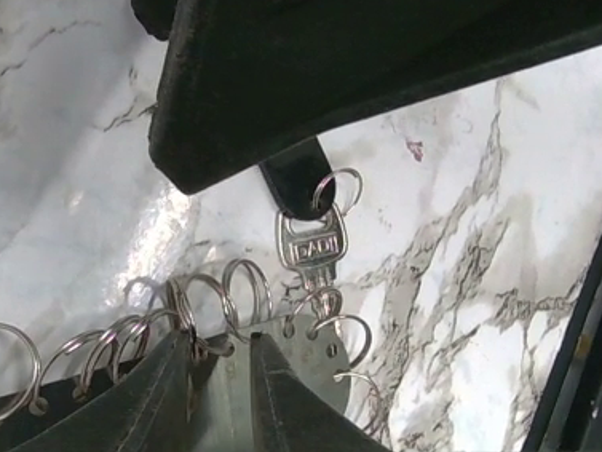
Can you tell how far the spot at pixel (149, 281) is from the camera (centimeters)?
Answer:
16.2 centimeters.
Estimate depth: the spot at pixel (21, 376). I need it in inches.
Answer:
5.5 inches.
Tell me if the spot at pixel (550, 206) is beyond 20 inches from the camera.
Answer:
No.
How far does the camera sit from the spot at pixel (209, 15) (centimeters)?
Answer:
9.0 centimeters.
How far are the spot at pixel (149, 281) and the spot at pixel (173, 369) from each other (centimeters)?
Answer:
4.9 centimeters.
